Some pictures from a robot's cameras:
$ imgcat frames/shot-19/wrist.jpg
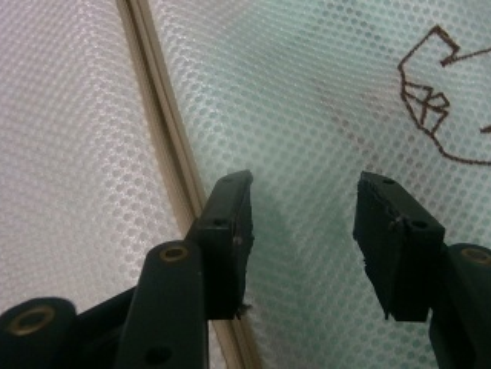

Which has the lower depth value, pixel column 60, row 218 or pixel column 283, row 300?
pixel column 283, row 300
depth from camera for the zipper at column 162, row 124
13.6 centimetres
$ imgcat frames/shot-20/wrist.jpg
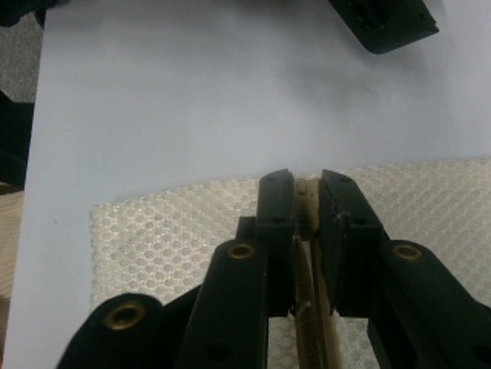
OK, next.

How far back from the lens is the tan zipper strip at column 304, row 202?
9.9 centimetres
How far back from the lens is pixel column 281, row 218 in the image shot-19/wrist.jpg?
12.2 centimetres
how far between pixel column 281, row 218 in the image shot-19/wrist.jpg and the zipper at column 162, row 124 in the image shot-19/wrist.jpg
6.0 centimetres
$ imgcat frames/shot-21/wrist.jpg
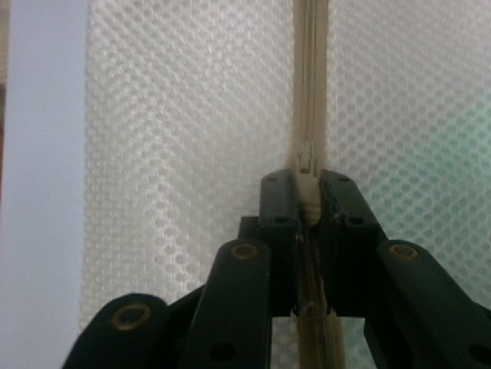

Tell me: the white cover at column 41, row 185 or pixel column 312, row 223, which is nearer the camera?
pixel column 312, row 223
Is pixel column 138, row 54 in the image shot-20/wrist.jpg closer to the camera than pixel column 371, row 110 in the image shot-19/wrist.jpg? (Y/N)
N
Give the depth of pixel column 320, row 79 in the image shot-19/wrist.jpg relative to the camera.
13.8 centimetres
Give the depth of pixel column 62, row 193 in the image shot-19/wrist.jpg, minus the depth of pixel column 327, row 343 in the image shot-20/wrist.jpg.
4.6 centimetres
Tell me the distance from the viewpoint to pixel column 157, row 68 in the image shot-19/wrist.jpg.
14.1 centimetres
